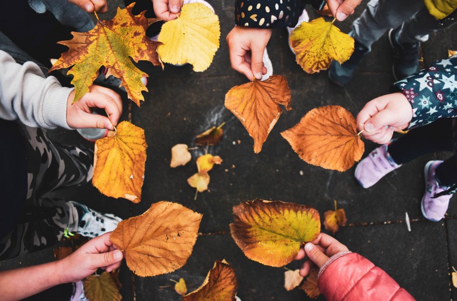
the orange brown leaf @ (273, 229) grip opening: 11.0 centimeters
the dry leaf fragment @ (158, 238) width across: 10.6 centimeters
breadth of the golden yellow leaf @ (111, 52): 19.1 centimeters
